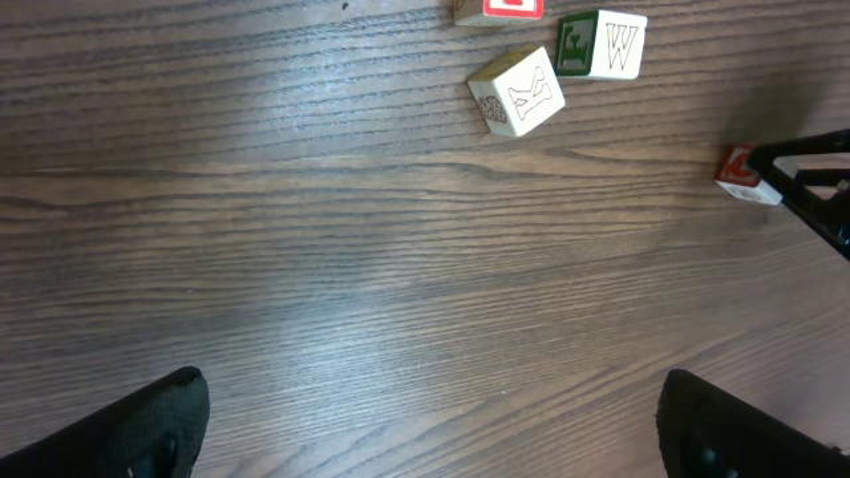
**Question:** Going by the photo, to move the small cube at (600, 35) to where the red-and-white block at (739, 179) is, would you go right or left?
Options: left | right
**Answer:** right

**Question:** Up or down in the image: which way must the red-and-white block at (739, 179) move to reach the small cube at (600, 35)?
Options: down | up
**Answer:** up

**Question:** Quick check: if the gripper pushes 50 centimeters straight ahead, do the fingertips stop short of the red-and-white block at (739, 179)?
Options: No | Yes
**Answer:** No

